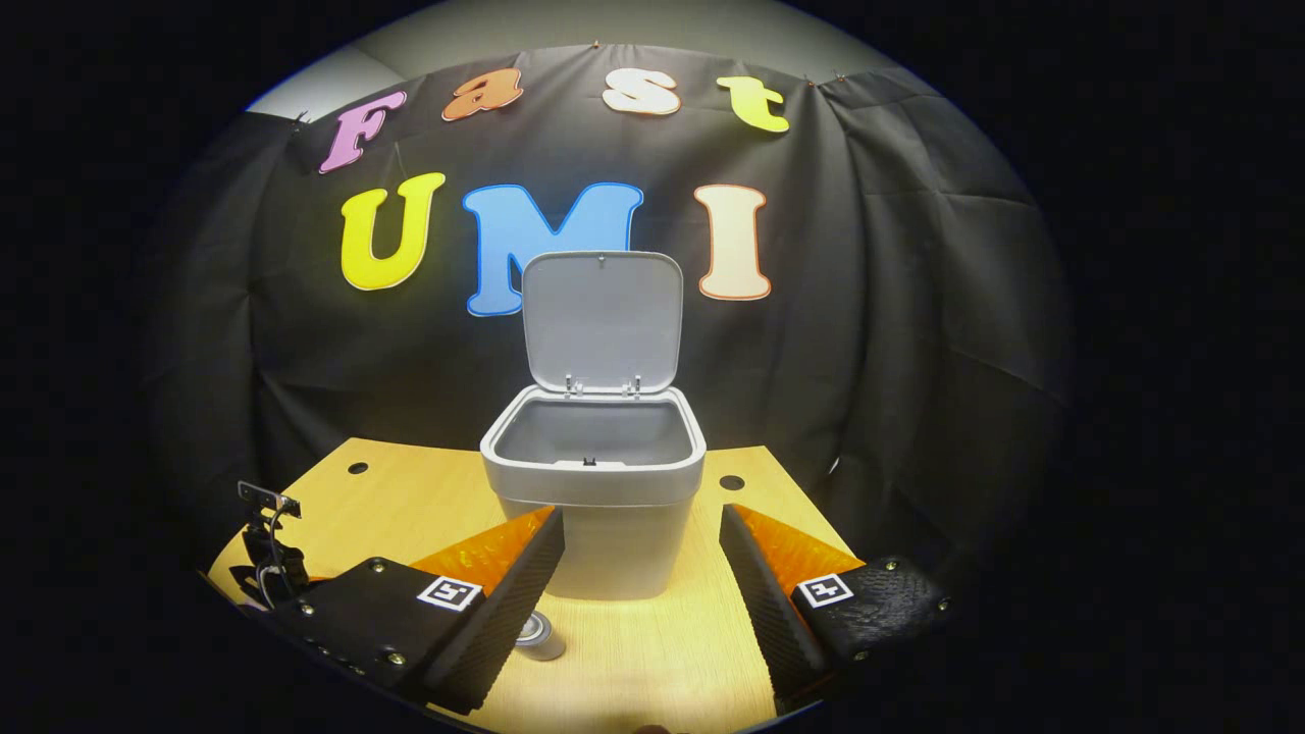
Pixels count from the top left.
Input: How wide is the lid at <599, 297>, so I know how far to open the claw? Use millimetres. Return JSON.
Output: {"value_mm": 197}
